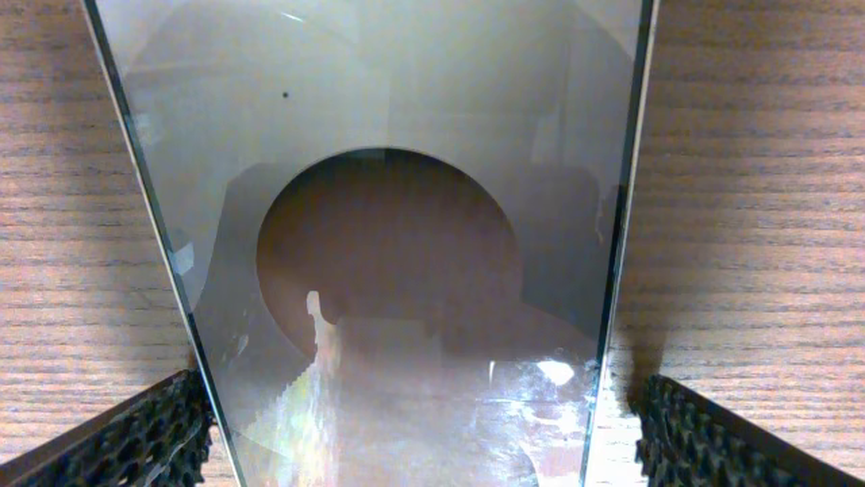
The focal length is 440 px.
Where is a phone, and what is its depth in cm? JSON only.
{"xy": [383, 142], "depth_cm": 7.1}
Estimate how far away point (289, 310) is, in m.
0.084
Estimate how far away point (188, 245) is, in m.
0.079
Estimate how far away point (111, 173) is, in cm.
7.8
